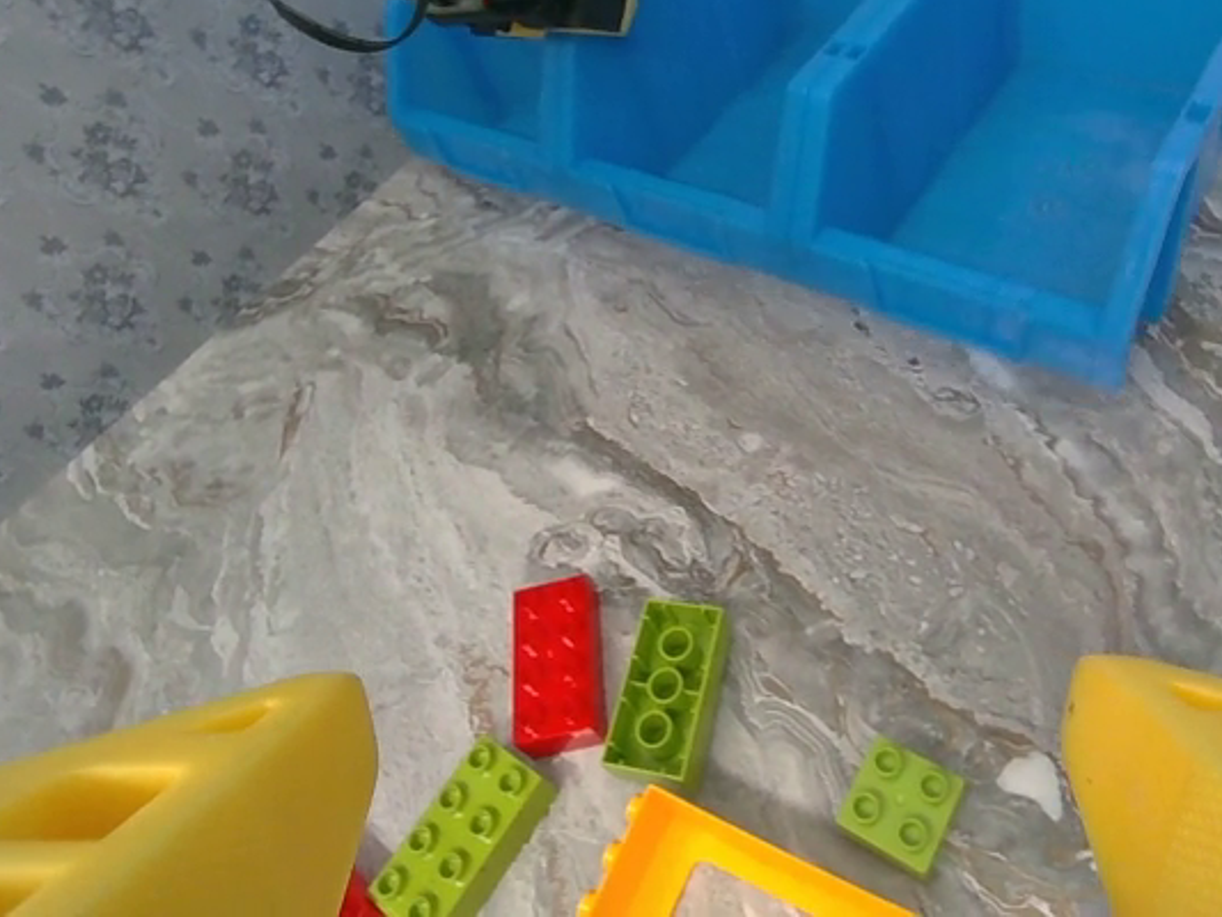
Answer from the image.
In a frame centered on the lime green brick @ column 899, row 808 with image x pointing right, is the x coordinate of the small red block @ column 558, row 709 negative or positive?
negative
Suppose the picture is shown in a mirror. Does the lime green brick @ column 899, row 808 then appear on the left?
yes
